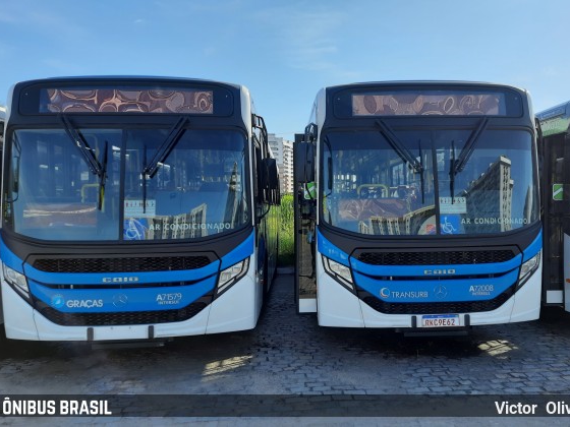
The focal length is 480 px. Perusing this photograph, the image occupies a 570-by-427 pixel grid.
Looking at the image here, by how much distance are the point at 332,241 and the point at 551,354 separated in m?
3.29

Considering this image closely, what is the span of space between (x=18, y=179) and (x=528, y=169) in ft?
19.3

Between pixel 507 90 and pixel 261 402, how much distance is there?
4587 mm

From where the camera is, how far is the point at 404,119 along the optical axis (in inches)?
226

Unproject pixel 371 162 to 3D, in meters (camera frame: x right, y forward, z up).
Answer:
(1.01, 5.68, 0.60)

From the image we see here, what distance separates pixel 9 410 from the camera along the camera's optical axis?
4719 millimetres

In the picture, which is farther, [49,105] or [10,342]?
[10,342]

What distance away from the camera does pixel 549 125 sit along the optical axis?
7.35 m

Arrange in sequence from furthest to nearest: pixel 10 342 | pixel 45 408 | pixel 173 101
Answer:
pixel 10 342 > pixel 173 101 > pixel 45 408

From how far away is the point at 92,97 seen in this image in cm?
553

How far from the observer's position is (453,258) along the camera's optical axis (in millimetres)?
5579

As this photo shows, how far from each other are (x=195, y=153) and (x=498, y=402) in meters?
4.11

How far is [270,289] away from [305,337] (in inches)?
124

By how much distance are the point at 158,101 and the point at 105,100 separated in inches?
23.4

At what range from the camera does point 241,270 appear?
5.63 meters

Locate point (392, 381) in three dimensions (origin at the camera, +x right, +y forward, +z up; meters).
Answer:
(1.18, 5.33, -1.86)

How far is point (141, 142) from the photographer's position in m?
5.46

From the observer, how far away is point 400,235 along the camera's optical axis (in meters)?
5.61

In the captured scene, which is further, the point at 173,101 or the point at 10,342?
the point at 10,342

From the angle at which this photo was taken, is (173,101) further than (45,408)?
Yes

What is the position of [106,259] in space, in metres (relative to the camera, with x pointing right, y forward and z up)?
(-1.95, 5.26, -0.51)

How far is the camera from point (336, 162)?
226 inches

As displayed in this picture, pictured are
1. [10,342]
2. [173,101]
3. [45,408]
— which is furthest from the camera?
[10,342]
